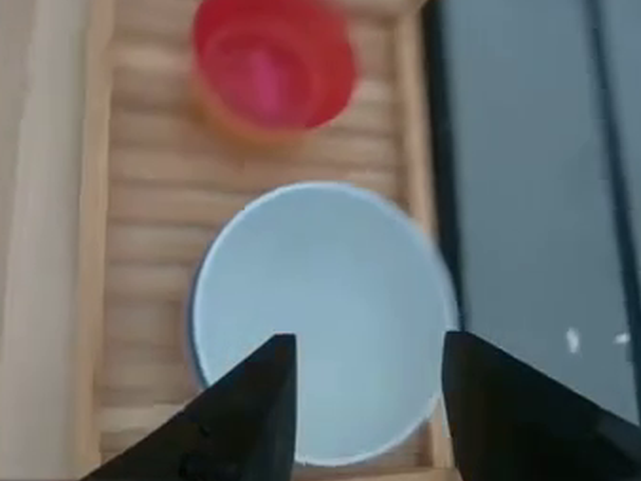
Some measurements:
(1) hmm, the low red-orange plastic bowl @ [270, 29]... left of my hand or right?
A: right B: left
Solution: B
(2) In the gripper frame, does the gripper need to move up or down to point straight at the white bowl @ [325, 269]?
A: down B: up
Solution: A
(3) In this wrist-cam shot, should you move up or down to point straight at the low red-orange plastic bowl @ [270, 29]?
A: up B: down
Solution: A
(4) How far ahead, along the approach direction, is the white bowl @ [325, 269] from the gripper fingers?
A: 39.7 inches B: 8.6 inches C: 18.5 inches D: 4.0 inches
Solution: B
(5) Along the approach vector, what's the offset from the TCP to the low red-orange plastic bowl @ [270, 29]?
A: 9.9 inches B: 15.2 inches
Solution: B
